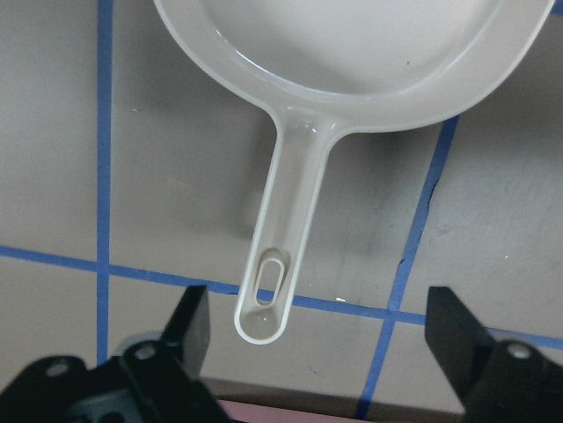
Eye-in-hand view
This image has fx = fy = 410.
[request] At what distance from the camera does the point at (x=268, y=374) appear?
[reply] about 35.8 centimetres
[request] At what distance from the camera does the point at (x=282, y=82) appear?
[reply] about 27.6 centimetres
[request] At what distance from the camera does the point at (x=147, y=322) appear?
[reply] about 35.0 centimetres
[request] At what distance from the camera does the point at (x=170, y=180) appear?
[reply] about 31.8 centimetres
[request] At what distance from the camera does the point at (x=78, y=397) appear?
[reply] about 8.6 centimetres
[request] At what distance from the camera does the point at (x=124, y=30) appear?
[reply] about 28.9 centimetres
